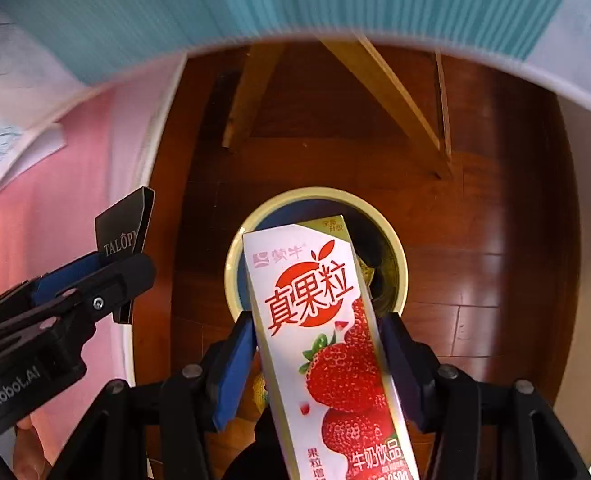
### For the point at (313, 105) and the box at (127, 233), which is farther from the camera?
point at (313, 105)

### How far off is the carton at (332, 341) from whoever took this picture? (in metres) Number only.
0.101

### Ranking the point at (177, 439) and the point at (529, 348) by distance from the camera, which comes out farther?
point at (529, 348)

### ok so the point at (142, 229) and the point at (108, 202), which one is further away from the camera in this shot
point at (108, 202)

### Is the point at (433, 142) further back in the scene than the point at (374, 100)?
Nope

